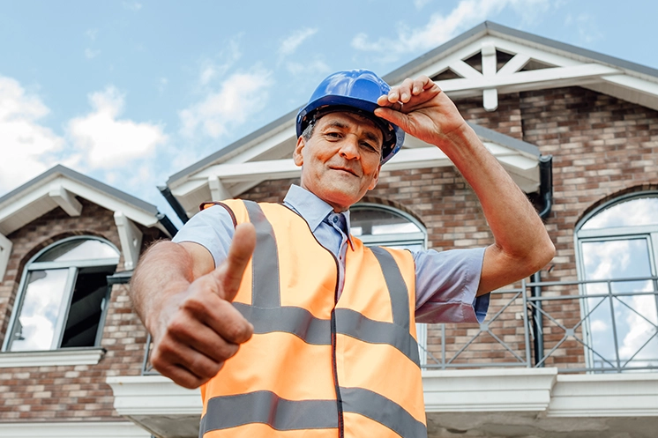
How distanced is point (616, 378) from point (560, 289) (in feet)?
4.95

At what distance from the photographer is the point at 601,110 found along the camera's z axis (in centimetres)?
974

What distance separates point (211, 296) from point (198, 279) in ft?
0.24

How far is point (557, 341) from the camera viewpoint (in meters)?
8.07

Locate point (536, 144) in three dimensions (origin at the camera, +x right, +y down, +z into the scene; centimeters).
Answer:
(255, -91, 966)

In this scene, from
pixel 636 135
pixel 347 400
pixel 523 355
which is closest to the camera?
pixel 347 400

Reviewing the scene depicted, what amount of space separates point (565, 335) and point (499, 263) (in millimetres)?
5433

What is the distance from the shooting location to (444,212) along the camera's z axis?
9172mm

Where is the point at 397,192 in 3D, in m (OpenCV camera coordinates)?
(0.83, -0.32, 9.48)

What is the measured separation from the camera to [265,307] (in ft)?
6.06

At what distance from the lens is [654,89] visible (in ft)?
30.1

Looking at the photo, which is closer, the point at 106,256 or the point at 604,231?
the point at 604,231

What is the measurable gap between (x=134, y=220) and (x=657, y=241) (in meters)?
6.23

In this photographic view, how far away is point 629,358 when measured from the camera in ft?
26.3

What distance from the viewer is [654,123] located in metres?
9.41

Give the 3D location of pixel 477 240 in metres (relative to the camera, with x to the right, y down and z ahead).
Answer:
(1.67, 0.24, 8.81)

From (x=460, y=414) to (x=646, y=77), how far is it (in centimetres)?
470

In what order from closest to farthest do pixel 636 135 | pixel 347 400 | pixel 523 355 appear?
pixel 347 400, pixel 523 355, pixel 636 135

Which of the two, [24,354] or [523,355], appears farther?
[24,354]

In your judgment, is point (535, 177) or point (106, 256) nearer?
point (535, 177)

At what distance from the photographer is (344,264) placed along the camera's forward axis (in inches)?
84.9

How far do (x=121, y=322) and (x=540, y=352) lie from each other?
5.00m

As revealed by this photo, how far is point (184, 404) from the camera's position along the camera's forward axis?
25.5 feet
